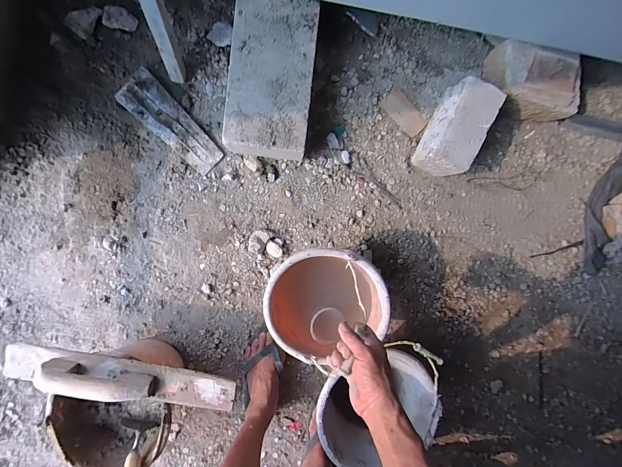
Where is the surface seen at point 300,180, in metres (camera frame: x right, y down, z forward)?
(-0.029, -0.148, 0.826)

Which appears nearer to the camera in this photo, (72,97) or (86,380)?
(86,380)

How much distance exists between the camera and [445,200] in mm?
865

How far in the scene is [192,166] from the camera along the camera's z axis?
80.4cm

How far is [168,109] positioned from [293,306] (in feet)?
1.984

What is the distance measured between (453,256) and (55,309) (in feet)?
3.723

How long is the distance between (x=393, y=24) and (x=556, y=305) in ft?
3.092

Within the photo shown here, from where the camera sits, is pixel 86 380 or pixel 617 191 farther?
pixel 617 191

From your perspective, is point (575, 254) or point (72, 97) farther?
point (575, 254)

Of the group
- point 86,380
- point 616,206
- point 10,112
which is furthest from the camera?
point 616,206

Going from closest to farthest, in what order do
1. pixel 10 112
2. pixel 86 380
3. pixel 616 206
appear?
1. pixel 86 380
2. pixel 10 112
3. pixel 616 206

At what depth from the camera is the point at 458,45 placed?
833mm

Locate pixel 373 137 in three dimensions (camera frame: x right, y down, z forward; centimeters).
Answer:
(17.5, -27.0, 83.5)

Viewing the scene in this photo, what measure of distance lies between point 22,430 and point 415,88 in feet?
4.794

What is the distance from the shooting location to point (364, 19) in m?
0.810

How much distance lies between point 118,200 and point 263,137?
440 mm

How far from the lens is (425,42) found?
2.724ft

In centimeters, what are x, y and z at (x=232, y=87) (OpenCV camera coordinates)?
(-18.4, -34.2, 69.8)

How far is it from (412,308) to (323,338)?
0.311m

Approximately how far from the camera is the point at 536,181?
86.9 centimetres

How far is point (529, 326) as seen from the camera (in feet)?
2.926

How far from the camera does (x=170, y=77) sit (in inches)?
29.67

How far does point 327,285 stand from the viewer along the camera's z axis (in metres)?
0.742
